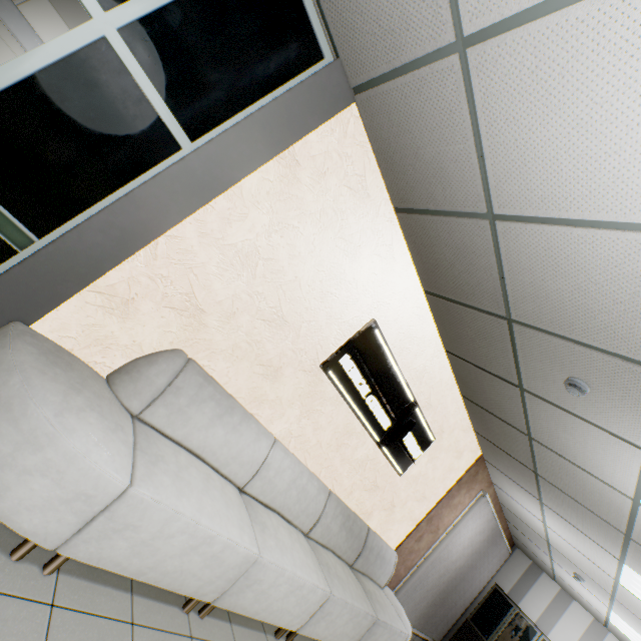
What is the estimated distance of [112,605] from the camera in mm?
1806

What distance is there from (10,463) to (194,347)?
3.99 ft

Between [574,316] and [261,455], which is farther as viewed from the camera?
[261,455]

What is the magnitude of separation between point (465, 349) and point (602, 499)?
217 cm

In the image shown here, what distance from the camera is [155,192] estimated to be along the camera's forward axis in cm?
203

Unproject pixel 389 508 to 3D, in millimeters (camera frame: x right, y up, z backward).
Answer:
(1018, -2785, -4754)

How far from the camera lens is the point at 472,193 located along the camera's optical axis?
2186mm

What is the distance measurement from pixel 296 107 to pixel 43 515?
278 cm

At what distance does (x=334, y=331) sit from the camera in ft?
10.3

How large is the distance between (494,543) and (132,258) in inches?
359

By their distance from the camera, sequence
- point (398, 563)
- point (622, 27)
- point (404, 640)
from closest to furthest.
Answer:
point (622, 27), point (404, 640), point (398, 563)

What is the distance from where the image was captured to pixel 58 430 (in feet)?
5.00

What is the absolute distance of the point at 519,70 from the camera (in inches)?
59.7

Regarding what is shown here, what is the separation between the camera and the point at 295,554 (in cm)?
280

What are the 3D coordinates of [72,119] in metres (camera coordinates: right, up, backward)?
(-1.40, 1.13, -1.81)

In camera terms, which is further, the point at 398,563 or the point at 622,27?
the point at 398,563

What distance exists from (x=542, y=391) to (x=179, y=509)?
10.5 feet

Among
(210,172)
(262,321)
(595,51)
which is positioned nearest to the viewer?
(595,51)

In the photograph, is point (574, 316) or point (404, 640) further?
point (404, 640)

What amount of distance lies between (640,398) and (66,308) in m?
3.87

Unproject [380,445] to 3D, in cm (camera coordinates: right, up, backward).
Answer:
(75, -157, -404)

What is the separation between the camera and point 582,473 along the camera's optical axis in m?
3.46

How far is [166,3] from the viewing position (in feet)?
5.99
